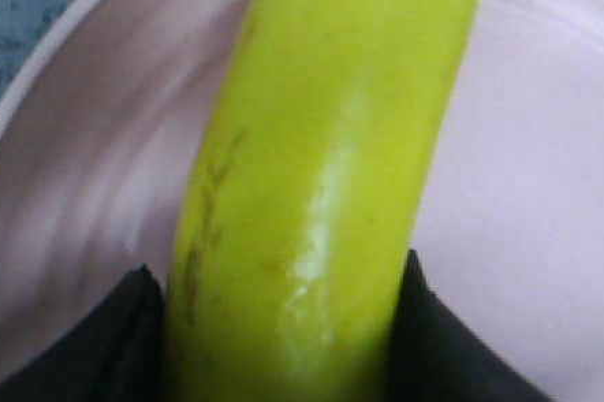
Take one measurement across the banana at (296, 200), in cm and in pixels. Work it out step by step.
Real size ≈ 3.7 cm
Edges: (190, 180), (411, 223)
Size in the image = √((411 − 190)² + (223 − 180)²) = 225 px
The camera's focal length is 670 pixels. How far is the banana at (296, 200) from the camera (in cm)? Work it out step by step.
Depth = focal length × real size ÷ size in the image = 670 × 3.7 ÷ 225 = 11.0 cm
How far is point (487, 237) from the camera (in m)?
0.148
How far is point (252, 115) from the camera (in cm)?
10.6
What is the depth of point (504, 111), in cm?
15.0
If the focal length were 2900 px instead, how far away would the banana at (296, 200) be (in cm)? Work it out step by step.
Depth = focal length × real size ÷ size in the image = 2900 × 3.7 ÷ 225 = 47.7 cm
